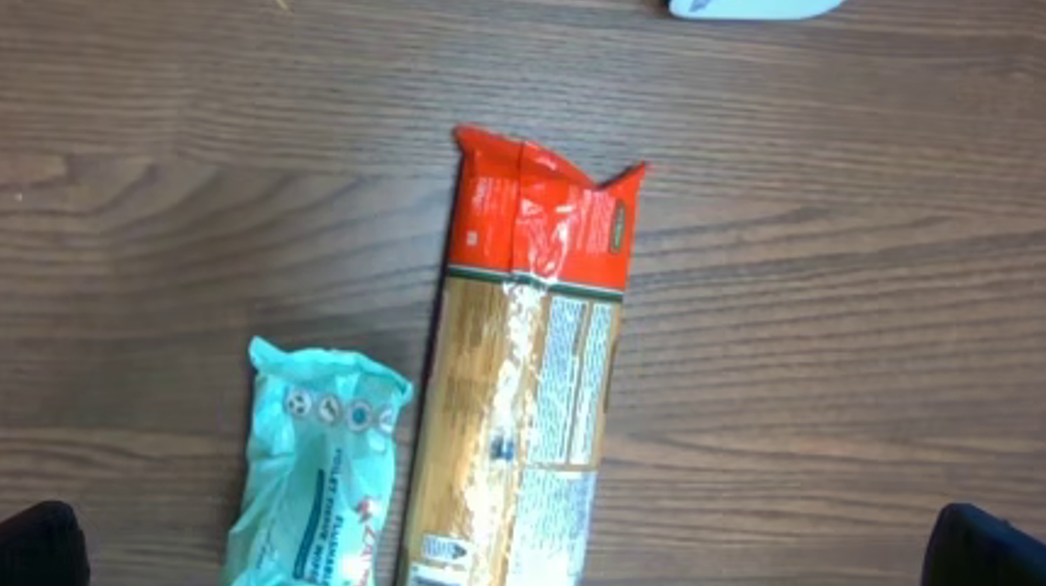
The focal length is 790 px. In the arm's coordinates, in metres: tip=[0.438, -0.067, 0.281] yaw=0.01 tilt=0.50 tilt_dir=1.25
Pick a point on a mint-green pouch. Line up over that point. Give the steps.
Mint-green pouch: at (329, 397)
Spot straight below the gripper: (385, 351)
Gap right in the image ≈ -0.025 m
Gap up in the image ≈ -0.019 m
Image right, in the arm's axes = (cos(yaw), sin(yaw)) = (cos(0.01), sin(0.01)) = (1.000, 0.010)
Image up, in the arm's axes = (-sin(yaw), cos(yaw)) = (-0.010, 1.000)
Move = gap right × image right + gap up × image up = -0.025 × (1.000, 0.010) + (-0.019) × (-0.010, 1.000) = (-0.025, -0.019) m
Target = tip + move = (0.438, -0.067) + (-0.025, -0.019) = (0.413, -0.086) m
Distance to move = √((-0.025)² + (-0.019)²) = 0.031 m
Lined up before the move (within 0.02 m)? 0.031 ≥ 0.02, so no
